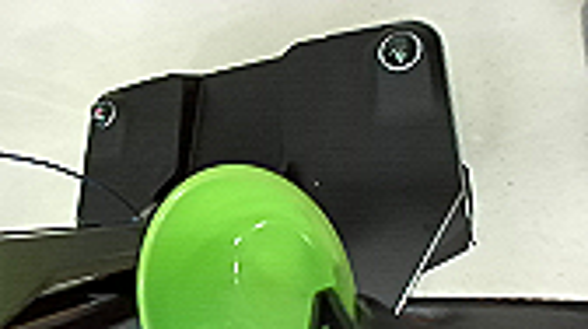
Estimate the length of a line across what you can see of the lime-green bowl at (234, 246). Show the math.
Actual size ≈ 11.1 cm
Edges: (141, 246), (341, 246)
Size in the image = 341 − 141 = 200 px
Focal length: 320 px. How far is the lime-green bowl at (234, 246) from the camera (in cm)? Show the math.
Distance from the camera = focal length × actual size ÷ size in the image = 320 × 11.1 ÷ 200 = 17.8 cm
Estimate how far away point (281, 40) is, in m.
0.802
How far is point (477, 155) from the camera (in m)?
0.635
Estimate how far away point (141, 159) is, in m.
0.559
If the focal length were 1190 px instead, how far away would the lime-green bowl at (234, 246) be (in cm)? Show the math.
Distance from the camera = focal length × actual size ÷ size in the image = 1190 × 11.1 ÷ 200 = 66.0 cm
